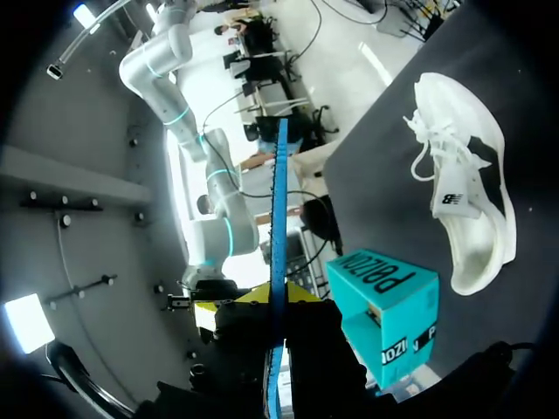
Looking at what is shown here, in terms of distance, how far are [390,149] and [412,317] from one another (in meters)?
0.359

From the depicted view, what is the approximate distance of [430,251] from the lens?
0.935 feet

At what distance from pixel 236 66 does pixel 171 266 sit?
3396 mm

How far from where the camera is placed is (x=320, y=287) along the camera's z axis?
312.9 centimetres

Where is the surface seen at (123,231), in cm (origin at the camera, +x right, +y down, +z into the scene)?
(-246.3, 27.9, 212.6)

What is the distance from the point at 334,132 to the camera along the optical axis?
2.113m

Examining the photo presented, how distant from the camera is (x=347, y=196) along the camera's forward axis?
2.212 feet

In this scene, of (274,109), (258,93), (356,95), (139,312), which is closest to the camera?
(356,95)

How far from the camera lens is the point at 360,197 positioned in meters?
0.568

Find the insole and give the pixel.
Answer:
[278,201]

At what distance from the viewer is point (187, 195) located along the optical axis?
315.5 cm

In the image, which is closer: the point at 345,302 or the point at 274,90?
the point at 345,302

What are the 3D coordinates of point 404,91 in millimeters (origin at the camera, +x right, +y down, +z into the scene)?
(230, -227, 224)

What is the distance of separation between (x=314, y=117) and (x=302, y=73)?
82.5 cm

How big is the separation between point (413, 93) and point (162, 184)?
3.479m

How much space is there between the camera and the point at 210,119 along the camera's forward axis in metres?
3.209

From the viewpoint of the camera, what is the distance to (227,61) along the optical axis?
3.017 m

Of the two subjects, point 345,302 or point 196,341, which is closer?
point 345,302
